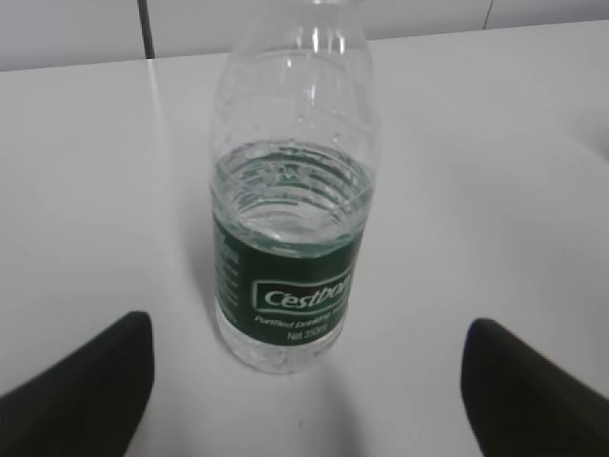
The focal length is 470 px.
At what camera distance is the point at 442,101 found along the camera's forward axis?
42.2cm

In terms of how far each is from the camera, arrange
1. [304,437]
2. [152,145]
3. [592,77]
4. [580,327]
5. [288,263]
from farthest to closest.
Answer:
1. [592,77]
2. [152,145]
3. [580,327]
4. [304,437]
5. [288,263]

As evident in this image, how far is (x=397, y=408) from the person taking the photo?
199 mm

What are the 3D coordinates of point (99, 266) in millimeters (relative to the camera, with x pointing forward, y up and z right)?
(247, -28, -108)

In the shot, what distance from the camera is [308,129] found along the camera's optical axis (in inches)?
14.55

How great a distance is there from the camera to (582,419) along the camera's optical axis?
0.249 ft

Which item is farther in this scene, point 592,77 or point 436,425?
point 592,77

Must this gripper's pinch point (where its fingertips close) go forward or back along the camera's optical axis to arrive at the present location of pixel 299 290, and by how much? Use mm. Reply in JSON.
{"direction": "forward", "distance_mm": 42}

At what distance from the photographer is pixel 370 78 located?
44.7cm

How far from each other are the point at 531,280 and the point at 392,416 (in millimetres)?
120

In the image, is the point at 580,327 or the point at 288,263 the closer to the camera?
the point at 288,263

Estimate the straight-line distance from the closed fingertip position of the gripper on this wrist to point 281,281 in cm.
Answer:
4.1

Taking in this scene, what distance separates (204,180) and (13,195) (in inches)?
4.41

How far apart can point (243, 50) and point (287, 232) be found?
0.368m

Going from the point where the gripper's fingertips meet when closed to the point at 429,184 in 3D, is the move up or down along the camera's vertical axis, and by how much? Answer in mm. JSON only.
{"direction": "up", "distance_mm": 52}

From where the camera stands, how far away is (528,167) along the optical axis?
1.145 ft

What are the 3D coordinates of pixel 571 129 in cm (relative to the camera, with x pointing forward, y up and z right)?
(39.6, 7.0, 22.4)

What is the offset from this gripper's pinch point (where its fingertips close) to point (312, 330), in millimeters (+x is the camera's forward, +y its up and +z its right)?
(63, -14, 1)

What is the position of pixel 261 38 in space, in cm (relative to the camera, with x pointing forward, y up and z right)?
(47.7, 17.7, -4.4)

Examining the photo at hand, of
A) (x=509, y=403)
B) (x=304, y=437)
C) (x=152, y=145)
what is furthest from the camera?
(x=152, y=145)

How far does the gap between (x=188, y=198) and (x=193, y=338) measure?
104 mm

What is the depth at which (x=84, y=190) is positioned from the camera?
29.3cm

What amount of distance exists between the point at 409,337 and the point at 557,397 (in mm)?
147

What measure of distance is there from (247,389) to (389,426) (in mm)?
61

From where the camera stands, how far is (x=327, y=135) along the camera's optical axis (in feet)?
1.193

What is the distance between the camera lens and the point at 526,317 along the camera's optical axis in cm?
24.1
